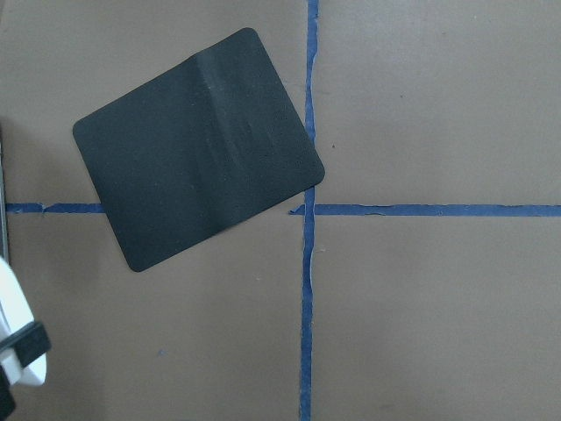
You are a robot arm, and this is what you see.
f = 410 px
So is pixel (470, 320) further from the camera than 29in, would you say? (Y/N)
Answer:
N
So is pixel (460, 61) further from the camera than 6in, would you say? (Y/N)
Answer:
Y
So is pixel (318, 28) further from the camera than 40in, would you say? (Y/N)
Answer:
N
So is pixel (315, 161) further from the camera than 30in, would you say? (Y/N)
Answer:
N
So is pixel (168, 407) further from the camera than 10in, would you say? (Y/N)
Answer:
Y
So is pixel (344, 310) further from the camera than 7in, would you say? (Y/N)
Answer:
Y
